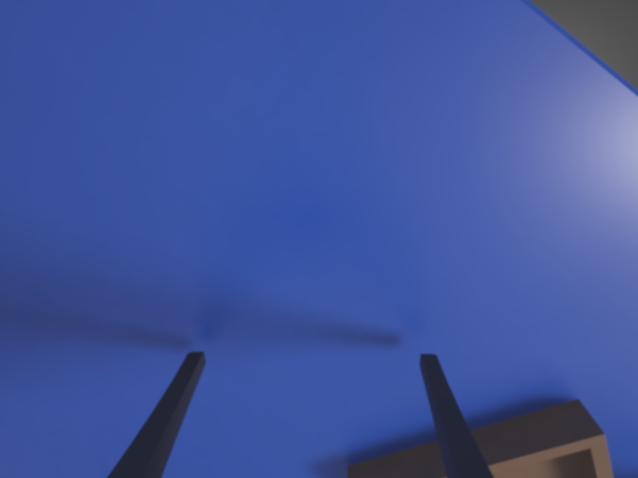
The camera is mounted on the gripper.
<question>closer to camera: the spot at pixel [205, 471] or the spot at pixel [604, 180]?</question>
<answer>spot at pixel [604, 180]</answer>
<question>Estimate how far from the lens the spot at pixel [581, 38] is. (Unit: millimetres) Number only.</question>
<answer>921</answer>
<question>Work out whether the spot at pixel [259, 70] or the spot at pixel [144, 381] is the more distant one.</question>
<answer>spot at pixel [144, 381]</answer>
